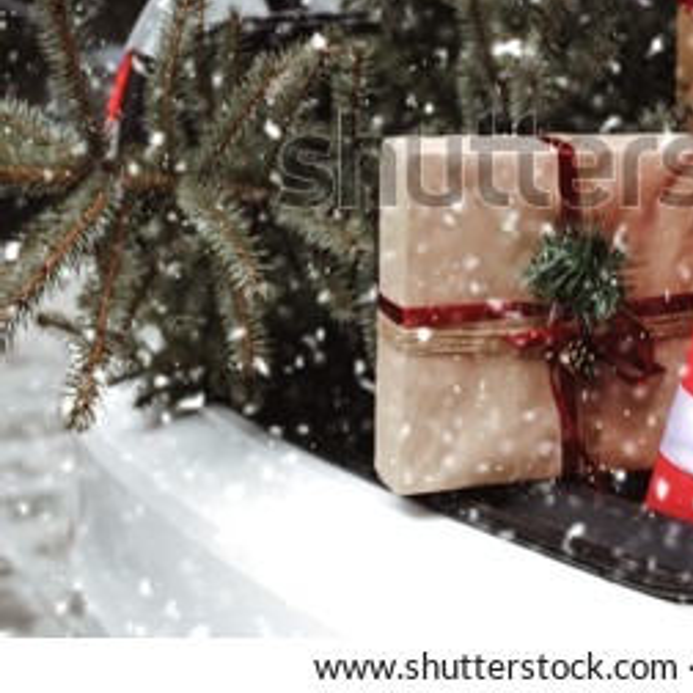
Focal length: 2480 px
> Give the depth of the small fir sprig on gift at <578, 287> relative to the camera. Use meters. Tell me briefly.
Close to 1.62 m.
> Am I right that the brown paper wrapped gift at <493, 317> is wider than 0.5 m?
No
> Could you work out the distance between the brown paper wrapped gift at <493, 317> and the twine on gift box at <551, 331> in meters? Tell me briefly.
About 0.04 m apart.
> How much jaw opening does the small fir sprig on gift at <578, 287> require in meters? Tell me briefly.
Best guess: 0.06 m.
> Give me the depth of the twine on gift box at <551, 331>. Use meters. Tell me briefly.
It's 1.67 m away.
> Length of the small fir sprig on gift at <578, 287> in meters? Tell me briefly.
It's about 0.10 m long.
